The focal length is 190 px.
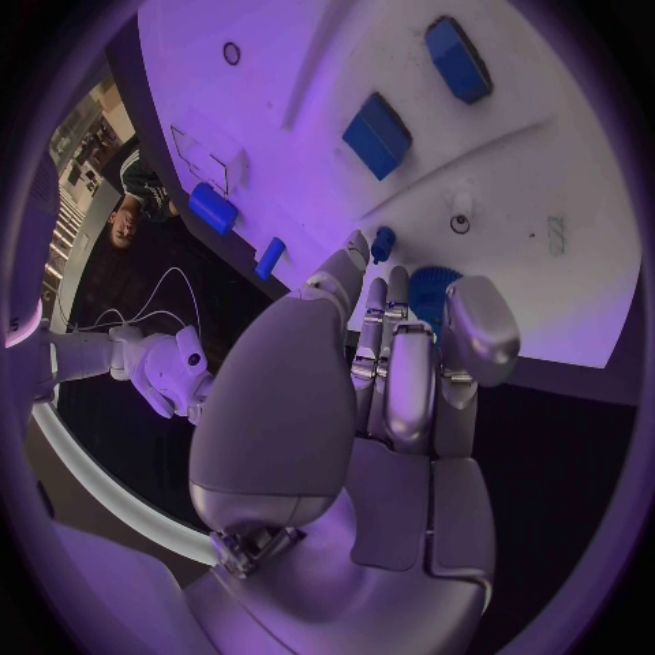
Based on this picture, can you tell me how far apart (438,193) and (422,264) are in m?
0.055

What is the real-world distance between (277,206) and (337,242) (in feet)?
0.216

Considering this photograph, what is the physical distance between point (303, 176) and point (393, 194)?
2.60 inches

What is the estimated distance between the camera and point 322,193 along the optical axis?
0.402ft

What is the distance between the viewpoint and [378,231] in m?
0.125

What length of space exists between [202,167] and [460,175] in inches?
8.09

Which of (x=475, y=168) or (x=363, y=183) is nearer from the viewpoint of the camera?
(x=475, y=168)

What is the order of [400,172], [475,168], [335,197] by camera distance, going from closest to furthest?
[475,168] → [400,172] → [335,197]

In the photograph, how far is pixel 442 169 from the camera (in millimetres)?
70

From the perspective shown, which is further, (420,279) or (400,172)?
(420,279)

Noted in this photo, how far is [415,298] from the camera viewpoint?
14.4 centimetres

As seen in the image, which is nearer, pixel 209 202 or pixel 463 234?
pixel 463 234

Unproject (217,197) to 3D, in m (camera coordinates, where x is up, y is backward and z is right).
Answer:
(0.127, -0.178, -0.136)

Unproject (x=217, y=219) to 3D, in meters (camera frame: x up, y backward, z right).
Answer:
(0.106, -0.184, -0.135)

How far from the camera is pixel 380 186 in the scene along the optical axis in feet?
0.310

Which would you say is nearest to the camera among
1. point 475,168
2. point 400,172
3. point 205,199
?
point 475,168

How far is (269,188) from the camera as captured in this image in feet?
0.477

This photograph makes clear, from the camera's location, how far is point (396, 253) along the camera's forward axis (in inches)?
5.44

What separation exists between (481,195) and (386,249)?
0.067 m

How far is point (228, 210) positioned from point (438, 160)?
0.220 meters

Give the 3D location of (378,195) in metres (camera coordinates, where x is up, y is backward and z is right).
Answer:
(0.066, -0.101, 0.030)

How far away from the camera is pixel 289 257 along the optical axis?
0.742 feet

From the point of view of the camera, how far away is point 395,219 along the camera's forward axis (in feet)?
0.372
